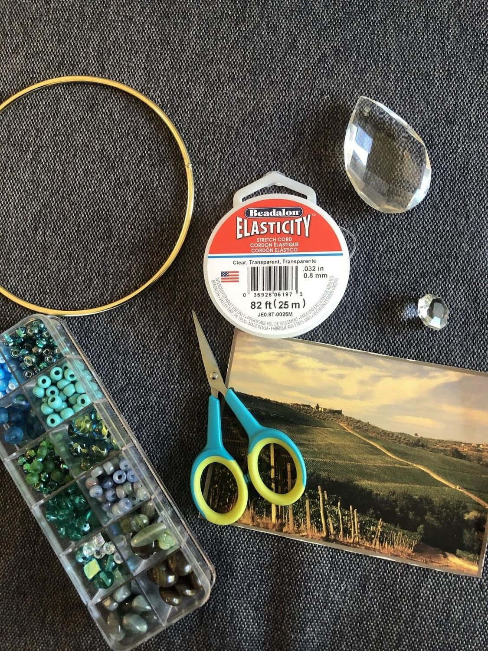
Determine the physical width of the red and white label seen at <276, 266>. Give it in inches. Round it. 3 in
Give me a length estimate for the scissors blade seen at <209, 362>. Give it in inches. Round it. 2 in
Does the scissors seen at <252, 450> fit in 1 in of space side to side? No
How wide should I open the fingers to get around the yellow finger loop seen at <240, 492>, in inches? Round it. 1 in
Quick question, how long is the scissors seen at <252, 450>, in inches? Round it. 4 in
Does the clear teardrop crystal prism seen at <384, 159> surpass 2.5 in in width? No
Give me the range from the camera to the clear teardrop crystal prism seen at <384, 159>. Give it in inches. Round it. 16 in
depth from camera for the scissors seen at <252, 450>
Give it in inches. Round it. 15 in
